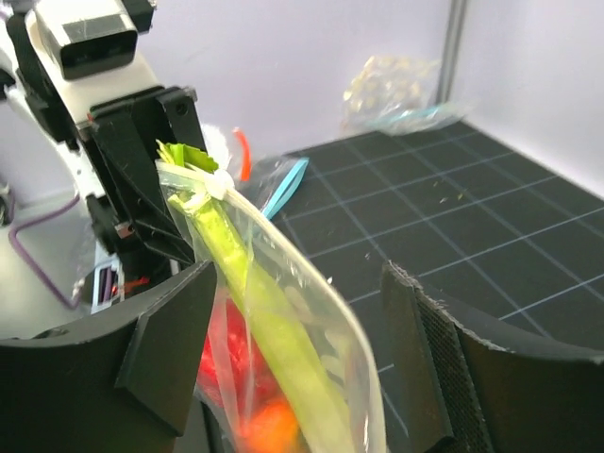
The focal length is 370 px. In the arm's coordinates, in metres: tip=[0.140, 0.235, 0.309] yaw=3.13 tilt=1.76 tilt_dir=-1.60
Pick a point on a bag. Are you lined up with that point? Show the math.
Bag: at (288, 381)
Going straight down, the gripper lands: below the image
Error right in the image ≈ -0.016 m
Error up in the image ≈ 0.015 m
Image right, in the arm's axes = (cos(yaw), sin(yaw)) = (cos(3.13), sin(3.13)) = (-1.000, 0.012)
Image up, in the arm's axes = (-sin(yaw), cos(yaw)) = (-0.012, -1.000)
Move = error right × image right + error up × image up = -0.016 × (-1.000, 0.012) + 0.015 × (-0.012, -1.000) = (0.016, -0.015) m
New position = tip + move = (0.140, 0.235) + (0.016, -0.015) = (0.156, 0.220) m
Length of the move = √(0.016² + (-0.015)²) = 0.022 m
Lined up (within 0.02 m)? 0.022 ≥ 0.02, so no
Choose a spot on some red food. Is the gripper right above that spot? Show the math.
Red food: at (246, 365)
Going straight down, the gripper lands: below the image
Error right in the image ≈ -0.046 m
Error up in the image ≈ 0.031 m
Image right, in the arm's axes = (cos(yaw), sin(yaw)) = (cos(3.13), sin(3.13)) = (-1.000, 0.012)
Image up, in the arm's axes = (-sin(yaw), cos(yaw)) = (-0.012, -1.000)
Move = error right × image right + error up × image up = -0.046 × (-1.000, 0.012) + 0.031 × (-0.012, -1.000) = (0.046, -0.032) m
New position = tip + move = (0.140, 0.235) + (0.046, -0.032) = (0.186, 0.203) m
Length of the move = √(0.046² + (-0.032)²) = 0.056 m
Lined up (within 0.02 m)? 0.056 ≥ 0.02, so no
